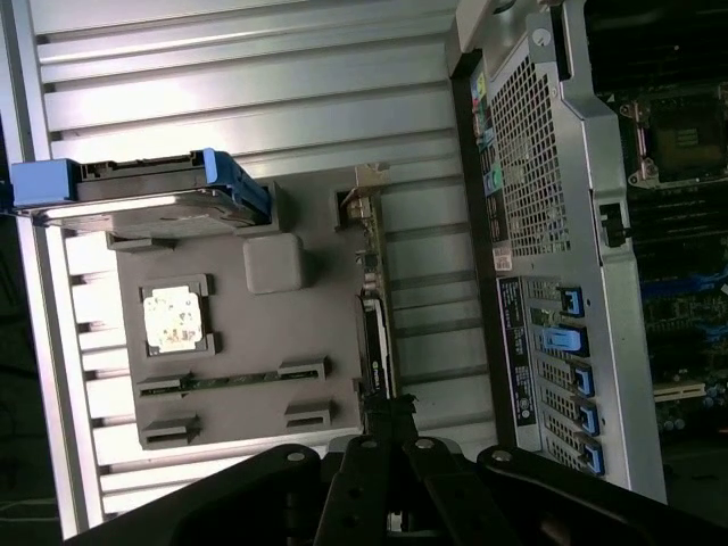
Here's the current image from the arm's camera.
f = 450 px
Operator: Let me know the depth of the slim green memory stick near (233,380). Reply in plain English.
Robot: The range from the camera to the slim green memory stick near (233,380) is 34.9 cm.
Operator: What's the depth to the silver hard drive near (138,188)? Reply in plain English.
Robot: The camera sees the silver hard drive near (138,188) at a depth of 21.3 cm.
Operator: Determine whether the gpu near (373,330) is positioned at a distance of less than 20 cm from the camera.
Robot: No
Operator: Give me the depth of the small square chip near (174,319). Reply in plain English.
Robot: The small square chip near (174,319) lies at roughly 34.6 cm from the camera.
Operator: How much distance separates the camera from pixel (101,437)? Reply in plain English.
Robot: The camera sees pixel (101,437) at a depth of 36.9 cm.
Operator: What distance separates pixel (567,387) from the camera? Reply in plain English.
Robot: Seen from the camera, pixel (567,387) lies at a depth of 30.0 cm.
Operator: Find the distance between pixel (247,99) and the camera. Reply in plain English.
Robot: From the viewpoint of this photo, pixel (247,99) is 36.7 cm away.
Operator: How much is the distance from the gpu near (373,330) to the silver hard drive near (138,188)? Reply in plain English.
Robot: Measured in 3D, the distance from the gpu near (373,330) to the silver hard drive near (138,188) is 15.7 cm.
